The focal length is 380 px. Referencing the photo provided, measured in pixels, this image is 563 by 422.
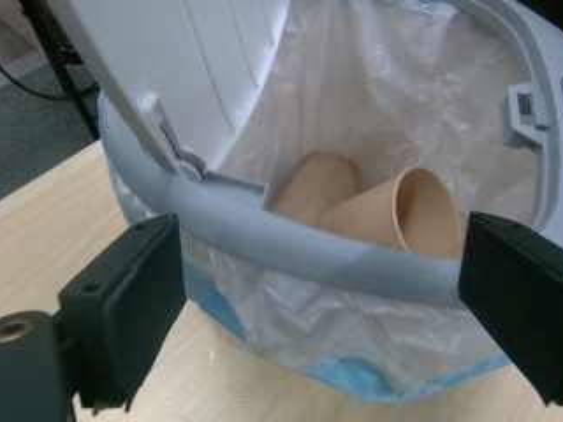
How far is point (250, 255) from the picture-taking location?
0.121 meters

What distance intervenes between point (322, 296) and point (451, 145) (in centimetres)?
18.6

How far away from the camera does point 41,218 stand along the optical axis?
1.256ft

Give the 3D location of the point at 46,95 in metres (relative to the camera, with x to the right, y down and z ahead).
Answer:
(-0.798, -0.392, 1.298)

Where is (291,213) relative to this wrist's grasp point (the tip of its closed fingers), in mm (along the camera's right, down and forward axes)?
(-3, -5, 188)

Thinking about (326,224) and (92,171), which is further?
(92,171)

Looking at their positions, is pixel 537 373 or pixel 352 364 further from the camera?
pixel 352 364

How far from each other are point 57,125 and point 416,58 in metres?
1.316

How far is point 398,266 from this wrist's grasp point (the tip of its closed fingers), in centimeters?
2.6

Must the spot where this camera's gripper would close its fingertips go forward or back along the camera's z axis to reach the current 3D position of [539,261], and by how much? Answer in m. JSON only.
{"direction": "back", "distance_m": 0.041}

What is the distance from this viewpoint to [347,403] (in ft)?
1.042

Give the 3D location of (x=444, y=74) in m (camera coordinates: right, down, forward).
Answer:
(0.105, -0.088, 0.244)

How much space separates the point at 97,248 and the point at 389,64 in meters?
0.308

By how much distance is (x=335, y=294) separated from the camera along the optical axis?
123 mm

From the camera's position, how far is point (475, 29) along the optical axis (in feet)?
0.711

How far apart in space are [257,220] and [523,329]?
0.076 m

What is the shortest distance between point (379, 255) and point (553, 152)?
0.286ft

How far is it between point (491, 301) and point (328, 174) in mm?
246

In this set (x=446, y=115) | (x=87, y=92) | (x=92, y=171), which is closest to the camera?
(x=446, y=115)

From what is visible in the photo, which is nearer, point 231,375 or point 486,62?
point 486,62

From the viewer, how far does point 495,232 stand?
8.4cm

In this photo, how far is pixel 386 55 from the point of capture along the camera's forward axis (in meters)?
0.258

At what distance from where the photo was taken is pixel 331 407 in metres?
0.316

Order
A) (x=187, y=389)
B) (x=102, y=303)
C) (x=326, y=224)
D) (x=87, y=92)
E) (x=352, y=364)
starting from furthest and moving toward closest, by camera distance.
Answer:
(x=87, y=92) > (x=187, y=389) > (x=326, y=224) > (x=352, y=364) > (x=102, y=303)

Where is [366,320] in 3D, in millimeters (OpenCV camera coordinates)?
(31, 39, 136)

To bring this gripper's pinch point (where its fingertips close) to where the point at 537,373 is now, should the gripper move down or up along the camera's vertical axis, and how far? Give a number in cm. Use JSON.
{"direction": "down", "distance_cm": 2.4}

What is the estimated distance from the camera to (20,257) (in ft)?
1.185
